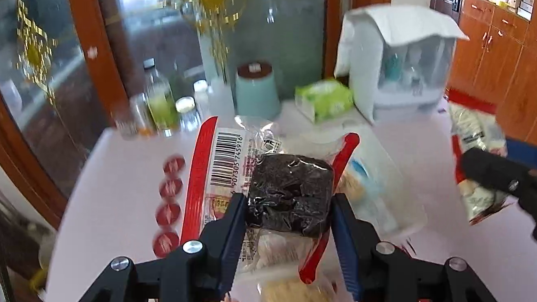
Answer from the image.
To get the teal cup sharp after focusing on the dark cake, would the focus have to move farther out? yes
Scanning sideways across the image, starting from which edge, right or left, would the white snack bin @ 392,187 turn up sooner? right
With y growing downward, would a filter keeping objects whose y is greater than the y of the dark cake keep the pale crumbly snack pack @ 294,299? yes
